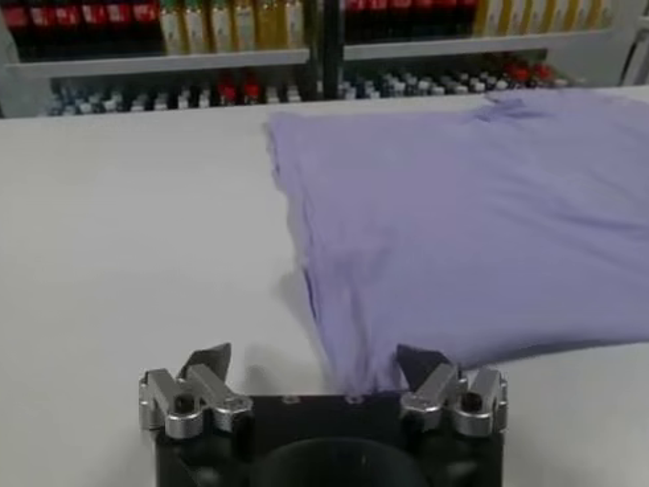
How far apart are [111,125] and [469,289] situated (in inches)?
19.24

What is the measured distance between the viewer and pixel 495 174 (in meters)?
0.461

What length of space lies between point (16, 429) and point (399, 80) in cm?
159.0

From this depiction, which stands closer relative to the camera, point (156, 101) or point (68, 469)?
point (68, 469)

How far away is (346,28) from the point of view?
1.344 m

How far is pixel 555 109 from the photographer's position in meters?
0.624

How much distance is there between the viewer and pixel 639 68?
1.363 meters

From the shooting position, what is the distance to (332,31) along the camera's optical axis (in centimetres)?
122.7

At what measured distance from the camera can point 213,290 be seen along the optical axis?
296 mm

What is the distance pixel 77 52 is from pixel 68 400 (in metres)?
1.334

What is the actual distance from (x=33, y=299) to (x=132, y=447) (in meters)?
0.147

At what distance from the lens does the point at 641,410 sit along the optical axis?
23.1cm

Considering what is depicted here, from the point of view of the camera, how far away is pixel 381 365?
0.793 feet

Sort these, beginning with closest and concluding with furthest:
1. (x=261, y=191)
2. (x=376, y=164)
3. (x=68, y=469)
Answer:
1. (x=68, y=469)
2. (x=261, y=191)
3. (x=376, y=164)

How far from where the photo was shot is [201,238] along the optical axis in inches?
13.69

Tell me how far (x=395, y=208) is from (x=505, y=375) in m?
0.184

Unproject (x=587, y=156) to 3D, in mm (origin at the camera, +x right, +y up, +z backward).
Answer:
(286, 94, -502)

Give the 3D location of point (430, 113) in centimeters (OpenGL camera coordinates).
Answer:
(13.9, 17.3, -59.8)

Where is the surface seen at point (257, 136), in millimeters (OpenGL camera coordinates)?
(-83, 129, -527)

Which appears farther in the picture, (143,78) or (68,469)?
(143,78)

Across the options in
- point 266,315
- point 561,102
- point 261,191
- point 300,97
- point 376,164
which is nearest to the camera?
point 266,315

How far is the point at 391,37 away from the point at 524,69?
1.727 ft

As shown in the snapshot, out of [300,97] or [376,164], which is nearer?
[376,164]
